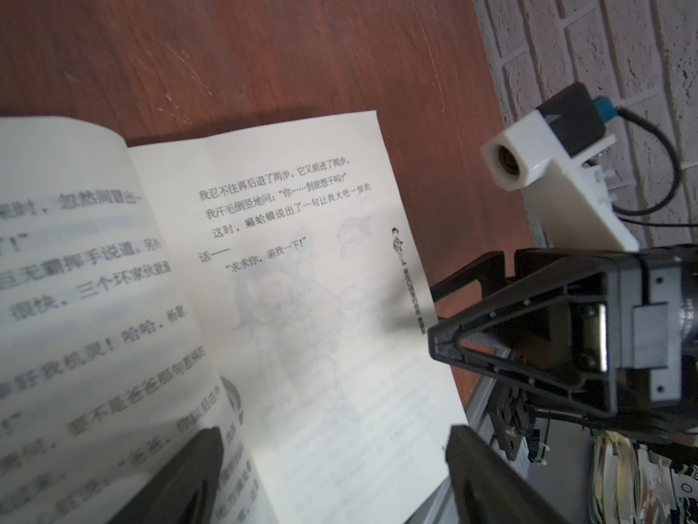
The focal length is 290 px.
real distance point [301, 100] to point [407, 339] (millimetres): 161
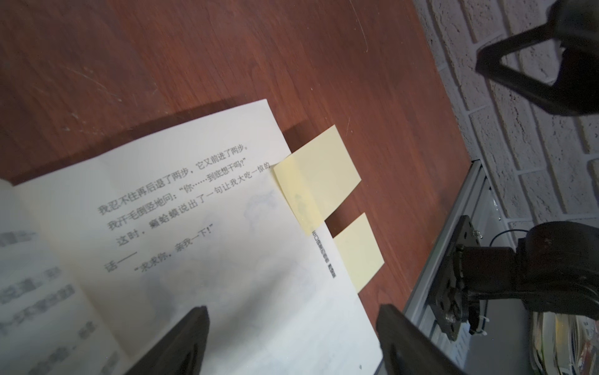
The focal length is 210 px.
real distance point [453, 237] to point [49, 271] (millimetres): 436
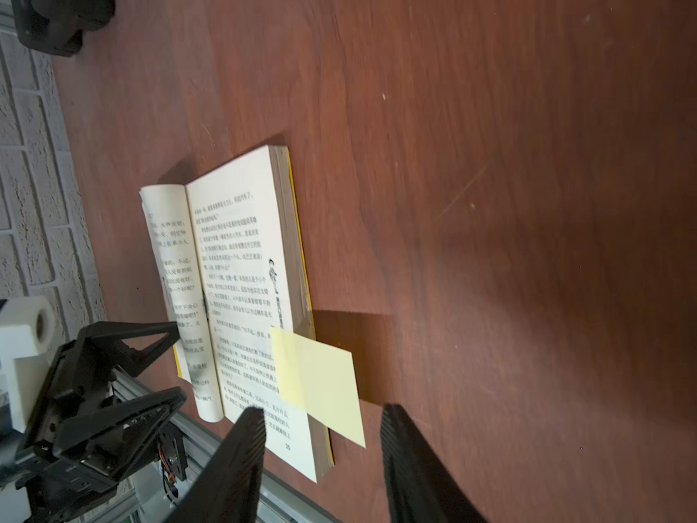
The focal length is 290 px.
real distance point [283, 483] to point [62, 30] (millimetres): 547
